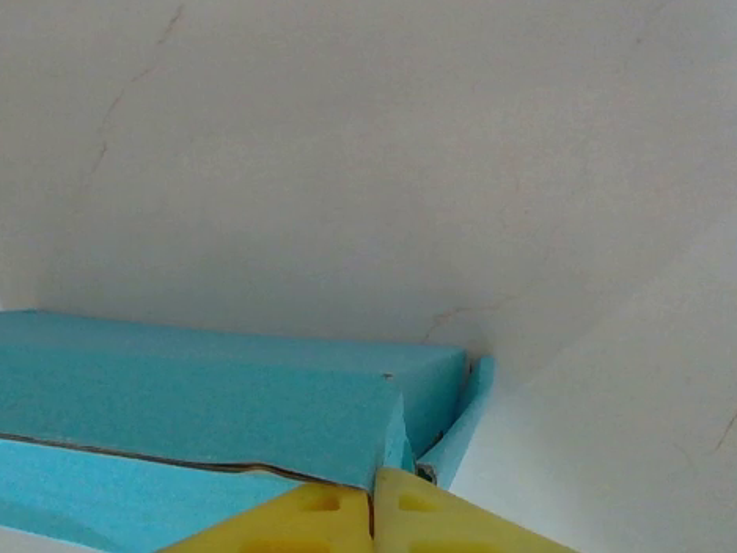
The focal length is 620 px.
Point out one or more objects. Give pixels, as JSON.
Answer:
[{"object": "paper box", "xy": [148, 393]}]

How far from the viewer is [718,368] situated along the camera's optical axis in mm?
205

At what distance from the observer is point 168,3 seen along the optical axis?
0.258 meters

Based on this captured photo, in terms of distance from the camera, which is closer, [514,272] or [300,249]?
[514,272]

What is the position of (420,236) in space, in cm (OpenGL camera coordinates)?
(1.9, 1.5, -23.1)

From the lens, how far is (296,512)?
0.252 feet

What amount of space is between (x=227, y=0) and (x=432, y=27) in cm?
8.7

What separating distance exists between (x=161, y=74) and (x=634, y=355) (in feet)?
0.711

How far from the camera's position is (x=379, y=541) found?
0.229 ft

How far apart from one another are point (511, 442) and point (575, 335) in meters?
0.046

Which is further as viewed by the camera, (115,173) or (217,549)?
(115,173)

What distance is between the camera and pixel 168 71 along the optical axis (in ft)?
0.848

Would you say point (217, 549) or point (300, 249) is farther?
point (300, 249)

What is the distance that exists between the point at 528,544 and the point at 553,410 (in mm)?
159

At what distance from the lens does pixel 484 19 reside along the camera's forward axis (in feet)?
0.729

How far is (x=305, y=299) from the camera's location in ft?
0.804

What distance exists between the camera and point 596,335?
0.707ft

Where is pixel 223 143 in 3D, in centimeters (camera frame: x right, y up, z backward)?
(-5.9, 5.4, -25.3)
